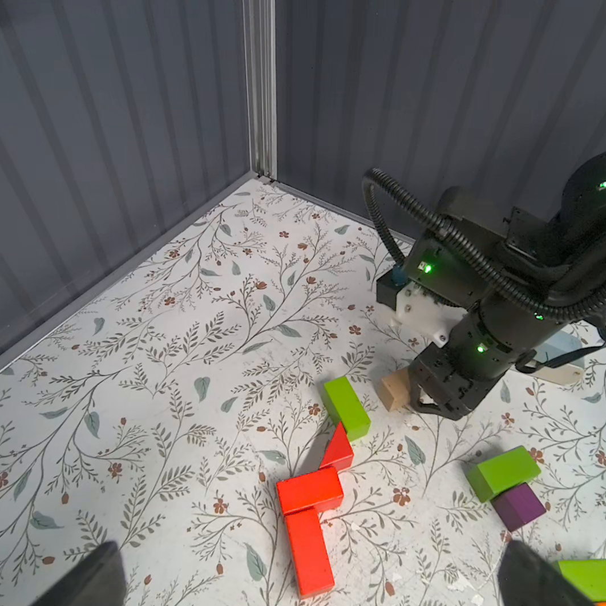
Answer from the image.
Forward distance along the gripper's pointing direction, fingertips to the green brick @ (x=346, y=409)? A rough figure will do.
About 0.27 m, forward only.
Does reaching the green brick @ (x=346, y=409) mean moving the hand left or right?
Right, that's it.
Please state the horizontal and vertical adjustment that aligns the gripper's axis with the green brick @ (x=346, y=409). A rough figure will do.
Move 0.04 m to the right and 0.16 m down.
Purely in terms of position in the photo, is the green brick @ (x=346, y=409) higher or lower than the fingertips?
The green brick @ (x=346, y=409) is higher in the photo.
